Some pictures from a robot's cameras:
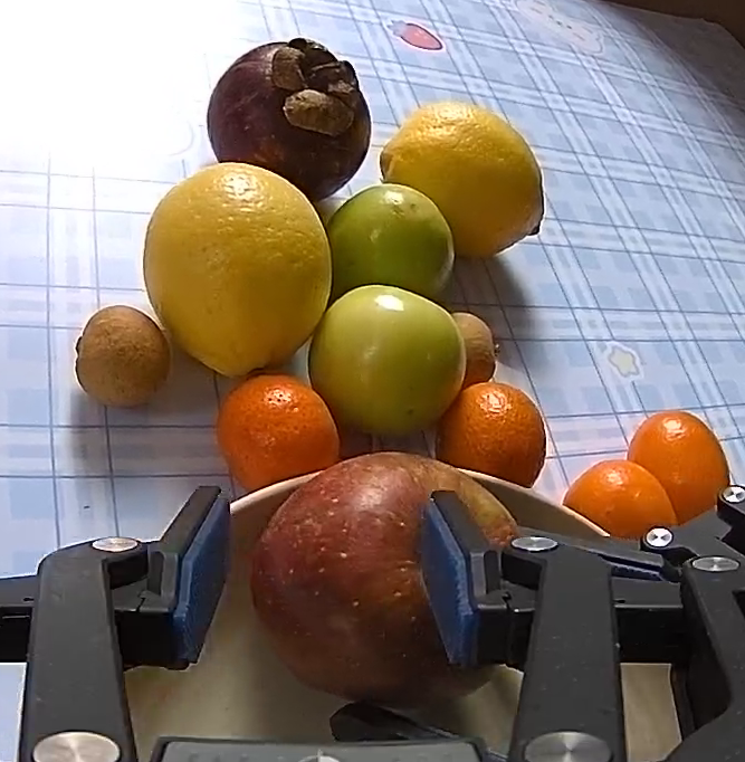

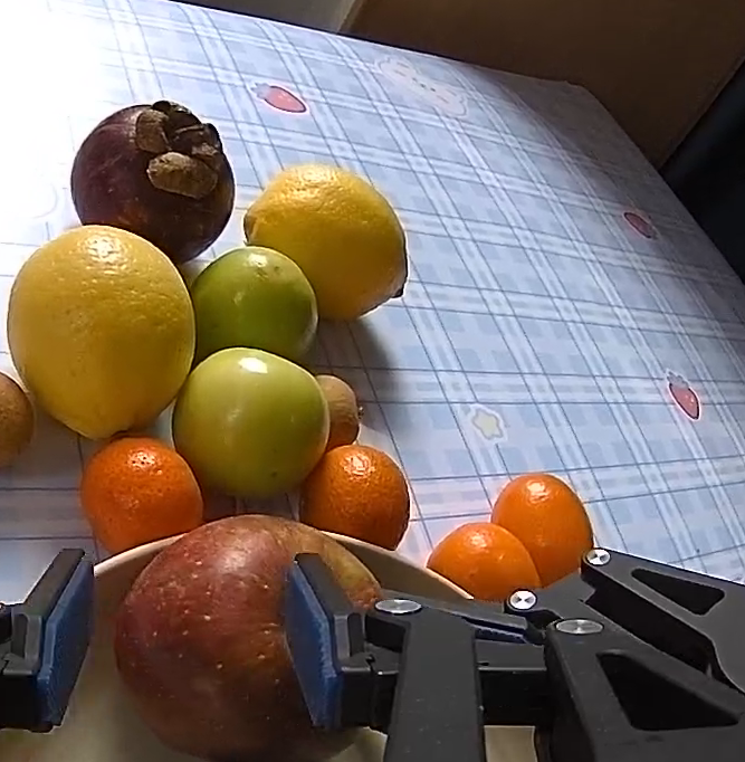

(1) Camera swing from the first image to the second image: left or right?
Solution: Right.
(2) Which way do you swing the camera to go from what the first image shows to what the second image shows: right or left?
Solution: Right.
